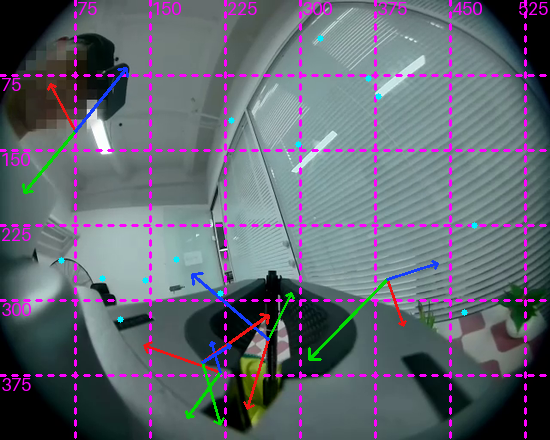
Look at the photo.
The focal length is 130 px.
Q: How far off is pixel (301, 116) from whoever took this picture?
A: 0.51 m
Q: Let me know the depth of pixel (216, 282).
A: 1.91 m
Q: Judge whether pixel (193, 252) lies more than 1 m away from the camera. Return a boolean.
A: true
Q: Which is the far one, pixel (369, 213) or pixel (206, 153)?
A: pixel (206, 153)
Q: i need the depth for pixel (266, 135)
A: 0.73 m
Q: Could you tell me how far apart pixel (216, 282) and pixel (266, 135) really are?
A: 2.19 m
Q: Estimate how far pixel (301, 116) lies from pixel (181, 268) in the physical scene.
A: 2.34 m
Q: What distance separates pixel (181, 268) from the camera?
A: 1.68 m
